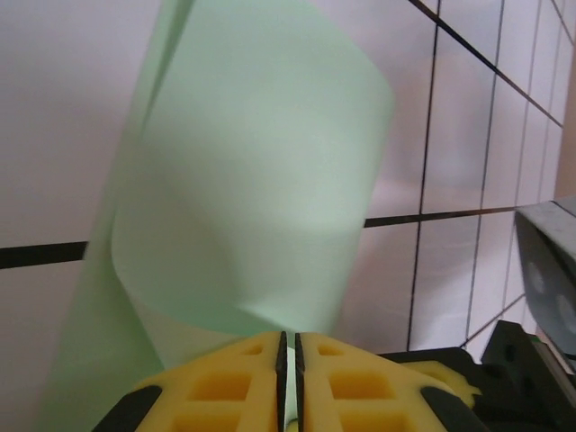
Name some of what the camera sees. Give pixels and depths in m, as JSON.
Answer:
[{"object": "folded paper", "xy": [252, 180], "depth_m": 0.106}]

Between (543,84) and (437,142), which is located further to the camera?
(543,84)

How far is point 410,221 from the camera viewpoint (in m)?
0.182

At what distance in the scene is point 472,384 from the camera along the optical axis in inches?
4.82

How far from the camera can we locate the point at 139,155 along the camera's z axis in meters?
0.082

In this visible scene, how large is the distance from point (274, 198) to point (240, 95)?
3.3cm

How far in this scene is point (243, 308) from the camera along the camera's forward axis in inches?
4.29

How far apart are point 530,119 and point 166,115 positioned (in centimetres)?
36.7

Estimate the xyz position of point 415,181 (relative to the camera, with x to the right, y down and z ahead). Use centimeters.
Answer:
(6.5, -1.9, 18.0)

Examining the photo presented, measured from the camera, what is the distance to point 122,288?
82 millimetres

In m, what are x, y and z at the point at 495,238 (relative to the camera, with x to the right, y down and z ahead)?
(0.174, 0.017, 0.294)

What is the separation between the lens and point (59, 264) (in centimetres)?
7.3

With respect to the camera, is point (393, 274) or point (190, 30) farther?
point (393, 274)

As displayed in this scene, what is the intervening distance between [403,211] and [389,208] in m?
0.015

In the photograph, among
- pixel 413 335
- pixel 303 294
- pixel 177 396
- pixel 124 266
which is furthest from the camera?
pixel 413 335

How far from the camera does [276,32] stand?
106mm

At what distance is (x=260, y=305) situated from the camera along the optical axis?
0.375ft

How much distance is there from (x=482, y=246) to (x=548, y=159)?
0.230 metres
